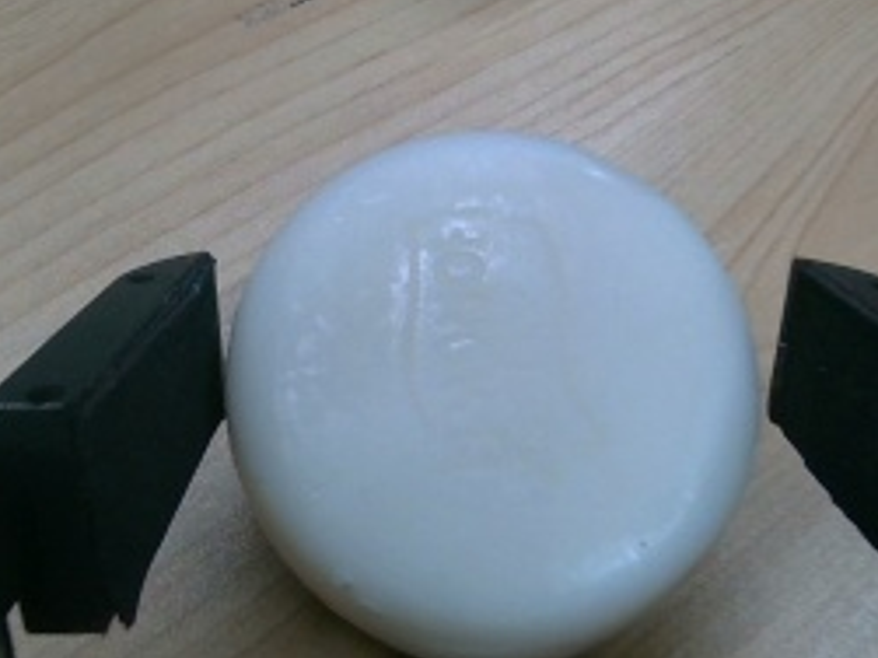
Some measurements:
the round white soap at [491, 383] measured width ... 0.055 m
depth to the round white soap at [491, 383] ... 0.078 m
